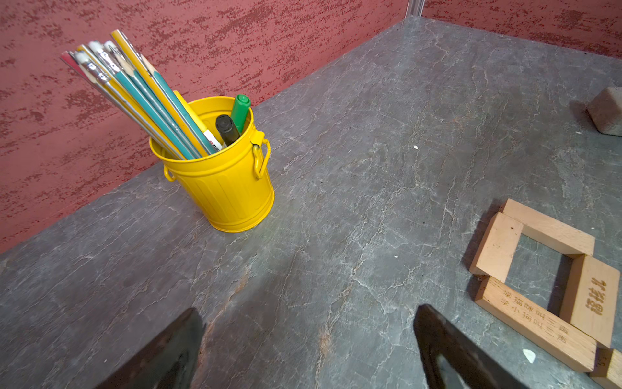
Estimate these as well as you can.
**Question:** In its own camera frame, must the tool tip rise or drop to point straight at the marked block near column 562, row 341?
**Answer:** down

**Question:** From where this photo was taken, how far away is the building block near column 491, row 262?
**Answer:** 8.4 inches

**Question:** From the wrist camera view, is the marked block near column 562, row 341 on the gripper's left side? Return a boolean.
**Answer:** false

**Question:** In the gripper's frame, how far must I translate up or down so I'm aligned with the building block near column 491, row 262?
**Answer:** down 2.6 inches

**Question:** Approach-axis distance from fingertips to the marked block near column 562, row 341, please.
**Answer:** 1.7 inches

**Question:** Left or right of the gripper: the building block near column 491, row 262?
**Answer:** right

